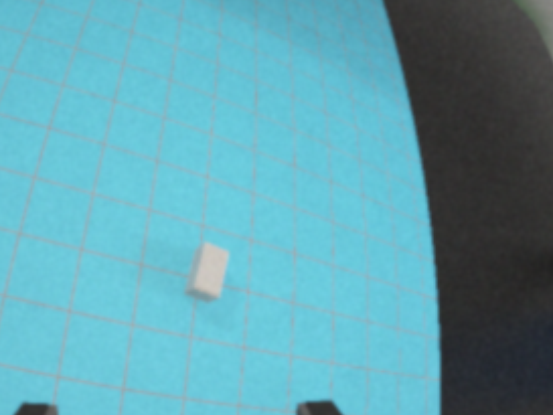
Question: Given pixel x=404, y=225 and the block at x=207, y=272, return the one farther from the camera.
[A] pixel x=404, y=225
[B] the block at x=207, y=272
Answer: A

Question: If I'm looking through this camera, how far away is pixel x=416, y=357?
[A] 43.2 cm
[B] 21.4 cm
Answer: A

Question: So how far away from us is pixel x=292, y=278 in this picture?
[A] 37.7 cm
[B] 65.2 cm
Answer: A

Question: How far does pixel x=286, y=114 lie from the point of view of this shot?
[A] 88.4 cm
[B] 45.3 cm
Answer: B

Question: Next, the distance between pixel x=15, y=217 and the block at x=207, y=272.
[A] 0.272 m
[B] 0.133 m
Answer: B

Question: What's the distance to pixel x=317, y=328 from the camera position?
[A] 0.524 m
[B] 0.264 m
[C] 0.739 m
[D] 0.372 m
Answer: D

